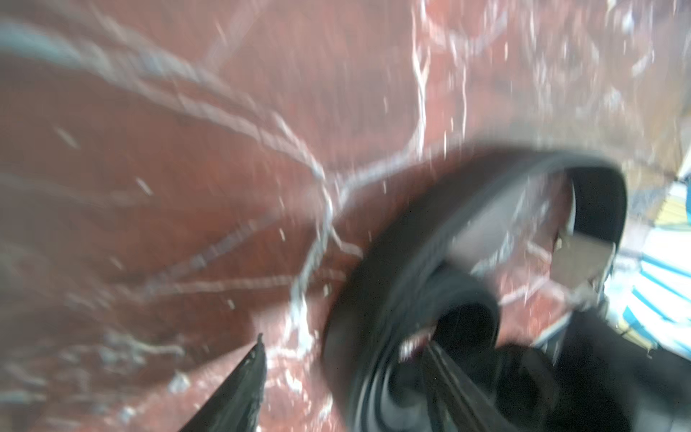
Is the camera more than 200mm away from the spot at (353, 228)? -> no
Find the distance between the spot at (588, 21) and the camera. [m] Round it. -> 0.16m
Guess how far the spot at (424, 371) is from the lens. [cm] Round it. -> 9cm
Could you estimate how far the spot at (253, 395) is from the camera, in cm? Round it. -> 8cm
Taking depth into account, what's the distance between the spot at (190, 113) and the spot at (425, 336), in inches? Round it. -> 7in
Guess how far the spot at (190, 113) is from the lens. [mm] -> 72mm
